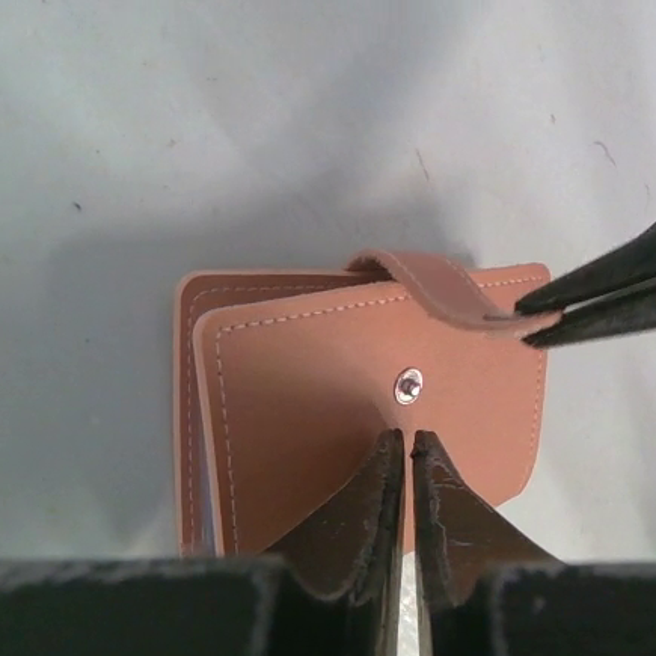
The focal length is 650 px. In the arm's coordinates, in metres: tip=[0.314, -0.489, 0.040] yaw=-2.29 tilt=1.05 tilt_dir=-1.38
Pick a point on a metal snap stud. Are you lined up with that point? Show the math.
Metal snap stud: pixel (407, 388)
Spot straight below the gripper: (333, 424)
Gap right in the picture ≈ 0.002 m
Gap up in the picture ≈ 0.012 m
Picture right, in the arm's axes = (cos(yaw), sin(yaw)) = (cos(-2.29), sin(-2.29)) = (-0.659, -0.752)
Picture up, in the arm's axes = (-sin(yaw), cos(yaw)) = (0.752, -0.659)
Move = gap right · picture right + gap up · picture up = 0.002 · (-0.659, -0.752) + 0.012 · (0.752, -0.659) = (0.008, -0.009) m
Target = tip + move = (0.314, -0.489) + (0.008, -0.009) = (0.322, -0.498) m
Distance to move = √(0.008² + (-0.009)²) = 0.012 m
Lined up (within 0.02 m)? 0.012 < 0.02, so yes
